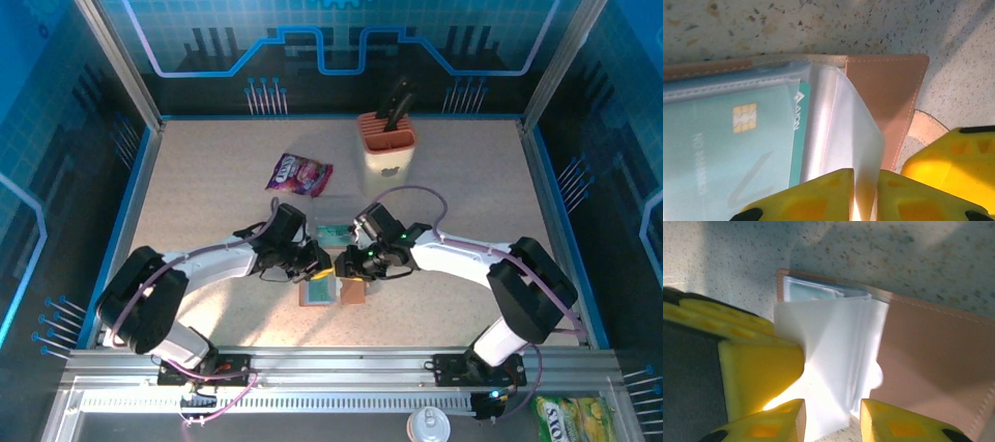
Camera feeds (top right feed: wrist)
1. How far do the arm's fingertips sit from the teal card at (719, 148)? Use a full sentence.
The distance separating the teal card at (719, 148) from the fingertips is 0.052m.
